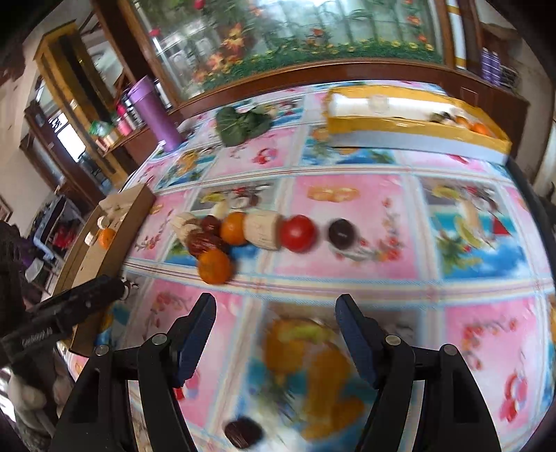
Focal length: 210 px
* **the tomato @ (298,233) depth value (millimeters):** 173
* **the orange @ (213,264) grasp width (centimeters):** 3.1
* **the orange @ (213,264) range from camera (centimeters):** 17.6
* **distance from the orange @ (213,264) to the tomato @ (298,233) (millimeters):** 76
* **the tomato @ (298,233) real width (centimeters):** 3.1
